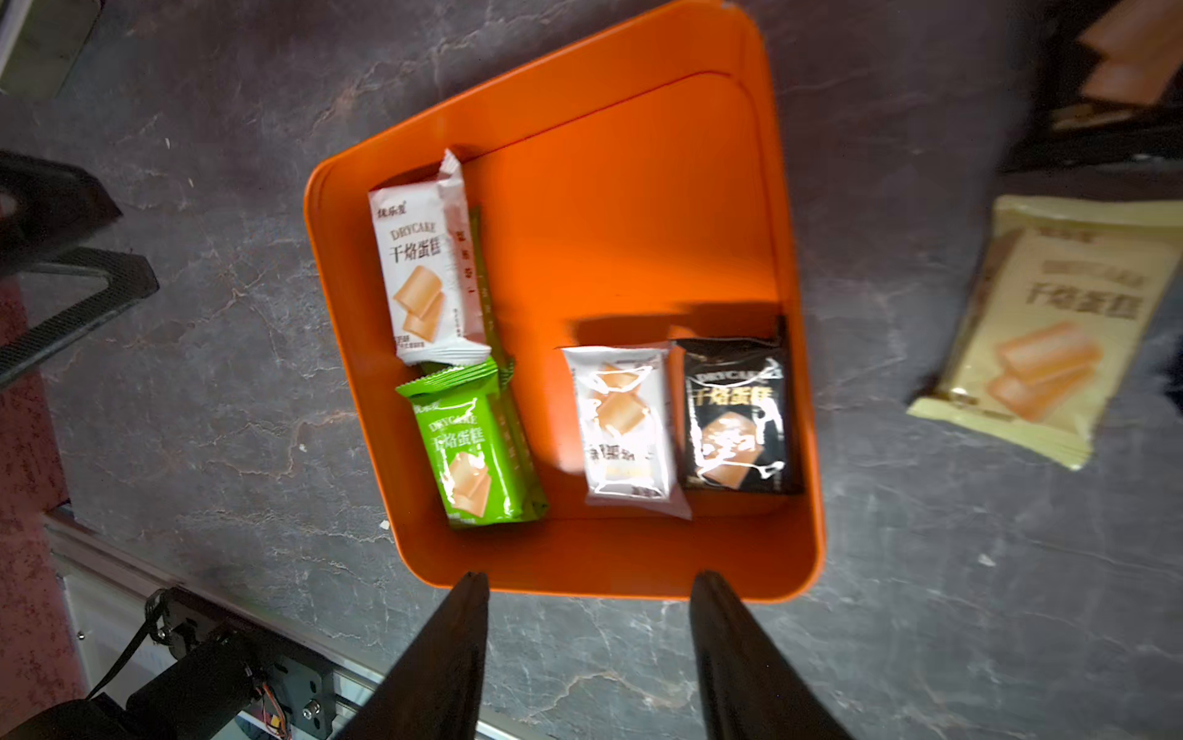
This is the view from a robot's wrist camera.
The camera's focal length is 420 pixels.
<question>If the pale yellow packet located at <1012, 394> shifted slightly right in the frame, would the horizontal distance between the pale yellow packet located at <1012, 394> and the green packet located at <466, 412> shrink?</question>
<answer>no</answer>
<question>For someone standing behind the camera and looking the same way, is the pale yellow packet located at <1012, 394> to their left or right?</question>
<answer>right</answer>
